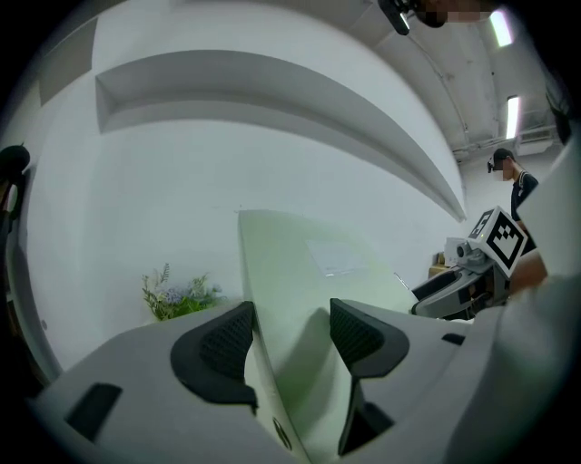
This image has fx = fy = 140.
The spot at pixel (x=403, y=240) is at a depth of 63 cm.
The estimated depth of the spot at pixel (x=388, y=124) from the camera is 44 cm.
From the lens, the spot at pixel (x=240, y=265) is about 34 cm away.
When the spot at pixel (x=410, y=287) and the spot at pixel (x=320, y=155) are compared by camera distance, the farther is the spot at pixel (x=410, y=287).
